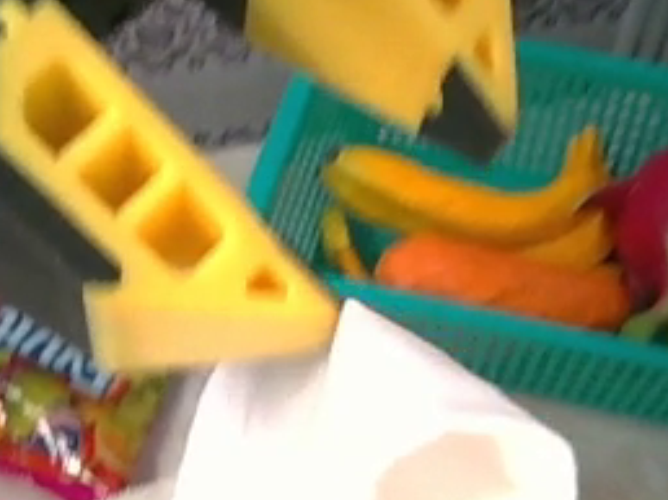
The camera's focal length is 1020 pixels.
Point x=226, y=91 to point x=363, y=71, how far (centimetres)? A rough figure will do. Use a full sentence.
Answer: From point x=226, y=91 to point x=363, y=71 it is 66 centimetres.
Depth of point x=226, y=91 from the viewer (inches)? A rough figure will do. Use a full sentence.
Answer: Point x=226, y=91 is at a depth of 33 inches.
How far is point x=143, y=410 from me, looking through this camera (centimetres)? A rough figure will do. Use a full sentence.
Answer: The estimated depth of point x=143, y=410 from the camera is 60 centimetres.
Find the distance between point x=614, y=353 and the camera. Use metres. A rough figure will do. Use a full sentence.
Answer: From the lens, point x=614, y=353 is about 0.55 metres away.
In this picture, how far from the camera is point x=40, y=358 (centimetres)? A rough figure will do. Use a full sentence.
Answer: Along the camera's viewing axis, point x=40, y=358 is 59 centimetres out.
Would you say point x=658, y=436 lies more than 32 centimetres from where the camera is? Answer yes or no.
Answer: Yes
